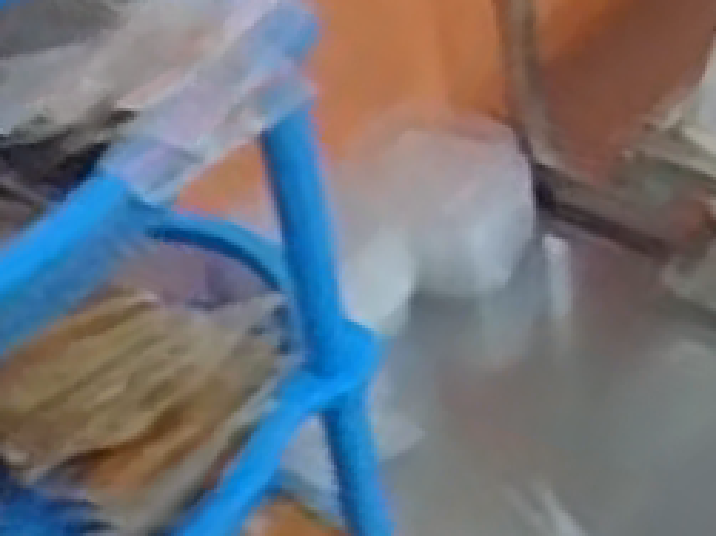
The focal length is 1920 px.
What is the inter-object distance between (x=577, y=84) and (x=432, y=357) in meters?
0.30

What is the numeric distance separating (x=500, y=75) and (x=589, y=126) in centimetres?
21.6

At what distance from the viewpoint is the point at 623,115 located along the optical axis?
3.971 ft

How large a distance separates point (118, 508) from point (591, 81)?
611mm

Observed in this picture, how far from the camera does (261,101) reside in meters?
0.58

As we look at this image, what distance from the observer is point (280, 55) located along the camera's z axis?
0.59 meters

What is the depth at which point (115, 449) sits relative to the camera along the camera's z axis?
2.243 ft

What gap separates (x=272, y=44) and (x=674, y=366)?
46.9 centimetres

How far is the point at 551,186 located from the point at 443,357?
14.1 cm

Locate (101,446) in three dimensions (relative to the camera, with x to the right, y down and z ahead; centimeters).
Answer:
(-8.7, 6.1, 67.8)

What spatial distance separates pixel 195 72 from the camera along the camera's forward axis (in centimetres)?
57.0

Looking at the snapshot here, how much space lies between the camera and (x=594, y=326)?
3.287 feet

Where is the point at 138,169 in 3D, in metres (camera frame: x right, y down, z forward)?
(-0.060, -0.027, 0.544)

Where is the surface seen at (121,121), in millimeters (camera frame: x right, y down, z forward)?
(-67, -42, 564)

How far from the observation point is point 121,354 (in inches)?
27.90

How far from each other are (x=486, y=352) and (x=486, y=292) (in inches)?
1.26

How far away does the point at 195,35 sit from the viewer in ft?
1.92

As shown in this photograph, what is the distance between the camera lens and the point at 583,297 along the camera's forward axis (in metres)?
1.01
